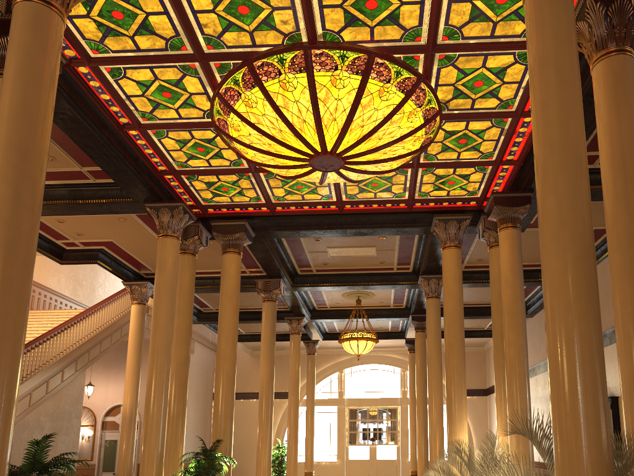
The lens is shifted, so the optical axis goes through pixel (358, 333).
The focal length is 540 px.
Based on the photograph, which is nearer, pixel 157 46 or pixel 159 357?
pixel 157 46

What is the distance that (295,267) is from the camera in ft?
43.0

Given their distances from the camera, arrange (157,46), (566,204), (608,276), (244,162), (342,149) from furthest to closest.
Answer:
(608,276) → (244,162) → (342,149) → (157,46) → (566,204)

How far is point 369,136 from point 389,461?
19.8 meters

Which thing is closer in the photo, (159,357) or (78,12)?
(78,12)

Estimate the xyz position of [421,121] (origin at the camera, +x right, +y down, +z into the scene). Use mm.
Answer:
(742, -2648, 6704)

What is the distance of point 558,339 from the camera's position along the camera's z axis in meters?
3.48

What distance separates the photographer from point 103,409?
63.2 ft

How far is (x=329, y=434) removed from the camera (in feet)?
81.6

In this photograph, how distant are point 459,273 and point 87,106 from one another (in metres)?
6.06

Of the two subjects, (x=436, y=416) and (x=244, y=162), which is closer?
(x=244, y=162)

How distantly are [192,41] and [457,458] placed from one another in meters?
6.86

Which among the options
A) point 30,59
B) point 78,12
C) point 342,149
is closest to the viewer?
point 30,59

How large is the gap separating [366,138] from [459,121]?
4.71 feet

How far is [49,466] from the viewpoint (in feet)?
13.8

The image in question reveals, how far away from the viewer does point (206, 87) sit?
6.41m

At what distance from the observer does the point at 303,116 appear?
625cm

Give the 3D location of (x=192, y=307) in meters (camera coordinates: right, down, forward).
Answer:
(-2.97, -0.47, 9.59)

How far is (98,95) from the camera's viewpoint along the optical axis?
6.52 m

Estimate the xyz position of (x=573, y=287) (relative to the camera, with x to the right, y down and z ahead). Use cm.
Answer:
(138, -30, 347)

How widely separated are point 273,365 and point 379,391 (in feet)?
42.3

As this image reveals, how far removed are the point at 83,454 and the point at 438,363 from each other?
1366 centimetres

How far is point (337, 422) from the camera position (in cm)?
2494
